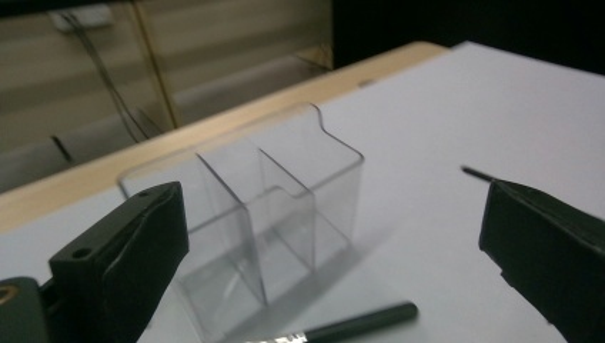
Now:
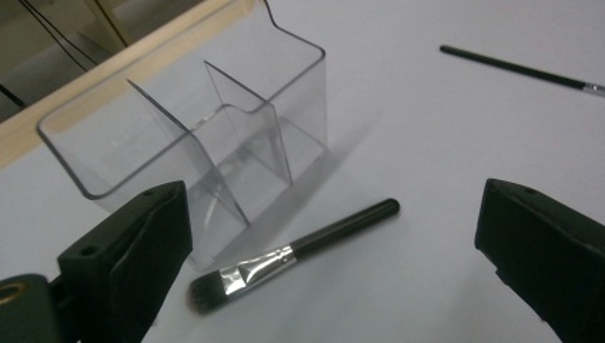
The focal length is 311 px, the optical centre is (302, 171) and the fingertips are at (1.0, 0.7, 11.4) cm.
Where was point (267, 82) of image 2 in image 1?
[309, 174]
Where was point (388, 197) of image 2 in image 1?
[407, 300]
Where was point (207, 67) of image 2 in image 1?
[260, 153]
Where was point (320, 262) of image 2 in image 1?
out of view
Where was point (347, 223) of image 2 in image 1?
[365, 322]
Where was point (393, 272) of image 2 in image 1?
out of view
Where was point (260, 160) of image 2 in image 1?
[286, 243]
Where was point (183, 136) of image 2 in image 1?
[234, 208]
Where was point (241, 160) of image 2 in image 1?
[267, 241]
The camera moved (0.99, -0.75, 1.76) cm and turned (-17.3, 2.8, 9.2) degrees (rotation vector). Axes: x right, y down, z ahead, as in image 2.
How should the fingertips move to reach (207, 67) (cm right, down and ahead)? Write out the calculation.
Match in image 1: (260, 153)
Lens distortion: small
Corrected for the turn = (260, 153) rotated by (17.3, -2.8, -9.2) degrees = (231, 63)
Shift in x = 231 - 207 = 24 px
Pixels from centre = 231 - 302 = -71 px
Depth = (focal length · move right - pixels from centre · move ahead) / shift = (311 · 0.99 - (-71) · 1.76) / 24 = (307.89 - (-124.96)) / 24 = 432.85 / 24 = 18.0 cm
Right of the camera = (x - centre x) · depth / focal length = (207 - 302) · 18.0 / 311 = -5.5 cm
Down from the camera = (y - centre y) · depth / focal length = (67 - 171) · 18.0 / 311 = -6.0 cm
From the fingertips = (right, down, depth) - fingertips = (-5.5, -6.0, 18.0) - (1.0, 0.7, 11.4) = (-6.5, -6.7, 6.6) cm
Between the fingers? no
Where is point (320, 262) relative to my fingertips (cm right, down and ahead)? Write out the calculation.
Match in image 1: out of view, so can't triangulate
Estimated depth ≈ 19.2 cm
Right of the camera = (x - centre x) · depth / focal length = (320 - 302) · 19.2 / 311 = 1.1 cm
Down from the camera = (y - centre y) · depth / focal length = (262 - 171) · 19.2 / 311 = 5.6 cm
From the fingertips = (right, down, depth) - fingertips = (1.1, 5.6, 19.2) - (1.0, 0.7, 11.4) = (0.1, 4.9, 7.8) cm
Between the fingers? no
